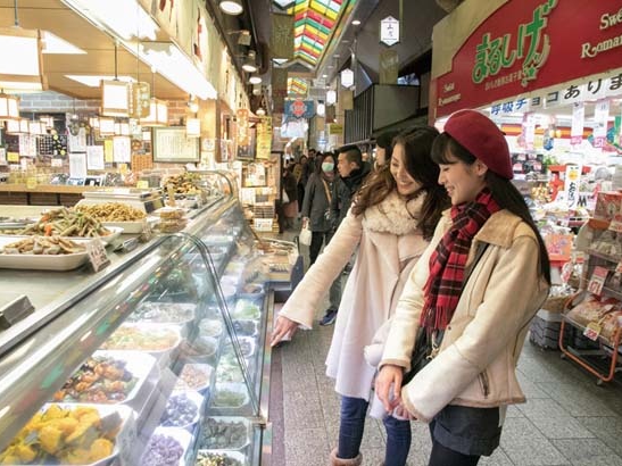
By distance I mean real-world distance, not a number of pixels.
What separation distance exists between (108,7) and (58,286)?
10.6 feet

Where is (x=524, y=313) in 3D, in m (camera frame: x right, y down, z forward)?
(0.71, 0.26, 1.65)

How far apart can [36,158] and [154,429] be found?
12.9 meters

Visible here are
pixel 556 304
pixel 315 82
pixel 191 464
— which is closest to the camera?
pixel 191 464

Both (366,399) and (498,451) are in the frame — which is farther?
(498,451)

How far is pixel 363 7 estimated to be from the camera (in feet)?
44.9

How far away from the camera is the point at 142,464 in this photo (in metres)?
1.61

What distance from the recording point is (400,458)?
2569 millimetres

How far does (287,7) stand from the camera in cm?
1189

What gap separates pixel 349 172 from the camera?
552cm

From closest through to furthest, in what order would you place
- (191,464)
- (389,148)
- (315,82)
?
(191,464)
(389,148)
(315,82)

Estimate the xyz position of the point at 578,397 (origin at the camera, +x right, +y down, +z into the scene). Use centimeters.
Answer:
(219, 135, 409)

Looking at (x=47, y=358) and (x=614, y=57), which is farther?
(x=614, y=57)

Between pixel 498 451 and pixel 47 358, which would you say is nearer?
pixel 47 358

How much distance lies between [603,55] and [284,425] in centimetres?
391

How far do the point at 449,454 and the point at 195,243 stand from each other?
1493 mm

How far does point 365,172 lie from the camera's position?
585 centimetres

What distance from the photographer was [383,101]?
14.3m

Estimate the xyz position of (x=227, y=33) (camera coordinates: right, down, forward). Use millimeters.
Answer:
(-1635, -3931, 9801)

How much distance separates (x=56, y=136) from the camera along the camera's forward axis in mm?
12407

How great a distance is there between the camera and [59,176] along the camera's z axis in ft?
37.7

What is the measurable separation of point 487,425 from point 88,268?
146 cm

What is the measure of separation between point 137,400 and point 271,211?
8704mm
